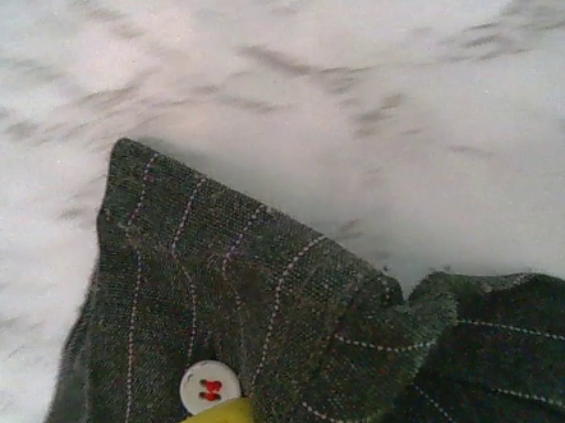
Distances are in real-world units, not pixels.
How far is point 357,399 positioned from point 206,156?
51 millimetres

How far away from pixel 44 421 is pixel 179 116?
0.08m

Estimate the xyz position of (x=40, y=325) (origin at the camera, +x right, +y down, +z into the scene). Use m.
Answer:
(-0.054, 0.025, 0.108)

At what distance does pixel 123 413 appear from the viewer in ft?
0.33

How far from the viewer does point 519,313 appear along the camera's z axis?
0.09 m

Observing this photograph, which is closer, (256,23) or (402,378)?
(402,378)

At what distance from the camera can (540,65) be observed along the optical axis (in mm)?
81

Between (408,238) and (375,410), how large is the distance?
0.108 feet

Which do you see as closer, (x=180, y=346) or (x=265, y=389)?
(x=265, y=389)

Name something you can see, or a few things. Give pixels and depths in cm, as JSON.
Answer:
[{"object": "striped cuff", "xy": [244, 311], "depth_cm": 8.2}]

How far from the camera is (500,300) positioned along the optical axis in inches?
3.40

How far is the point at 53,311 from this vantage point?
10.7 cm

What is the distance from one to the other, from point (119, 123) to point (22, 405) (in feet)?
0.23

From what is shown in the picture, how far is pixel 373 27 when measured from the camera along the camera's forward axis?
0.278 feet

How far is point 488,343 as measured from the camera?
0.284 ft

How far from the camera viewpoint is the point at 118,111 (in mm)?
96

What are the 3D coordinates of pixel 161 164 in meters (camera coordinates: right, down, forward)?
(-0.022, -0.009, 0.092)
